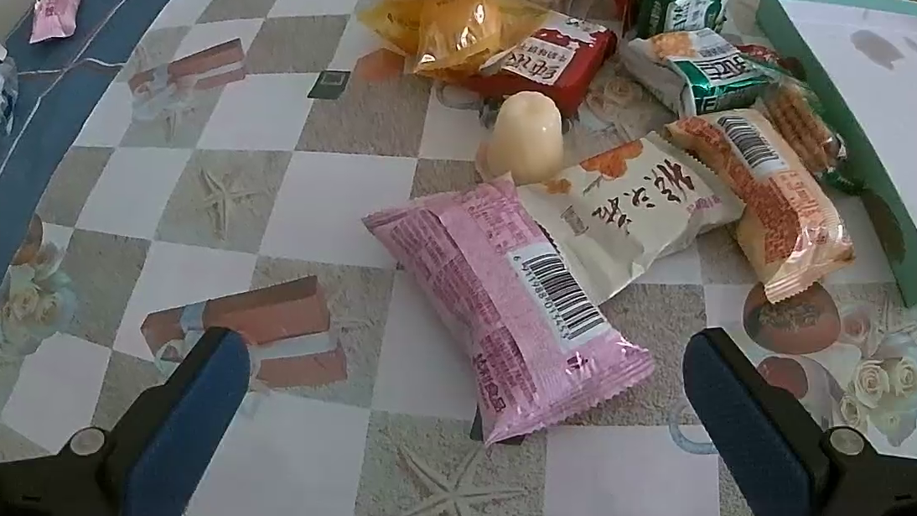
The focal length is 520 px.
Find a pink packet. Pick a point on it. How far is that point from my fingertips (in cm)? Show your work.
Where the fingertips would meet: at (462, 317), depth ≈ 13.1 cm
Pink packet: at (541, 347), depth ≈ 15.8 cm
Ahead = object depth - fingertip depth = 15.8 - 13.1 = 2.7 cm
Right of the fingertips ≈ 2.6 cm
Down from the fingertips ≈ 1.8 cm
Distance = √(ahead² + right² + down²) = √(2.7² + 2.6² + 1.8²) = 4.2 cm
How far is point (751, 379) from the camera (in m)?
0.08
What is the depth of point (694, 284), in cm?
20.4
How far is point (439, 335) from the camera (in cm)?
19.8
